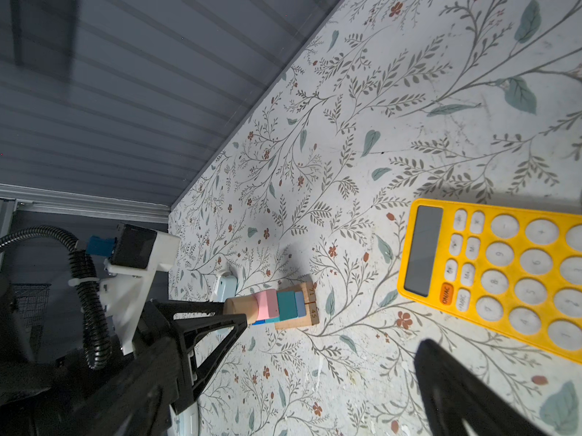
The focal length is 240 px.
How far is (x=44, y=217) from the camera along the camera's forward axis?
68.2 centimetres

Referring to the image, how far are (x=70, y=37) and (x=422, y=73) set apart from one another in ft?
1.57

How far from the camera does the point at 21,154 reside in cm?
54.3

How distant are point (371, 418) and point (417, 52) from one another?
359 millimetres

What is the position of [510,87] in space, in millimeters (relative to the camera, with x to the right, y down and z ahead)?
(177, -99, 190)

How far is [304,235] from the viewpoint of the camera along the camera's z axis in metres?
0.35

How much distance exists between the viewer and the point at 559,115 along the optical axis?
169 mm

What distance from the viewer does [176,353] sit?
0.318 feet

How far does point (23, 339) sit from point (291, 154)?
329mm

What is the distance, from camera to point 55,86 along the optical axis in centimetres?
41.9

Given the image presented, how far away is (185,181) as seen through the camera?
2.499ft

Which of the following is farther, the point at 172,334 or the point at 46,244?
the point at 46,244

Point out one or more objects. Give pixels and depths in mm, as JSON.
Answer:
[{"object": "tan cylinder", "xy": [240, 310], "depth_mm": 275}, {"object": "wood block tower", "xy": [287, 305], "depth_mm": 295}, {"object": "floral table", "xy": [394, 113], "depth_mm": 263}, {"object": "yellow calculator", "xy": [526, 279], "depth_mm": 165}]

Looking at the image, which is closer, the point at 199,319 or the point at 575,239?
the point at 575,239

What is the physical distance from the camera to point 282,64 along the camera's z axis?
0.45m

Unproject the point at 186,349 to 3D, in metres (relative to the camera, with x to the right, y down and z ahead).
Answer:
(-0.087, 0.102, 0.206)

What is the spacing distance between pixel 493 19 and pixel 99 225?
95.6 centimetres

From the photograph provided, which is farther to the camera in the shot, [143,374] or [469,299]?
[469,299]
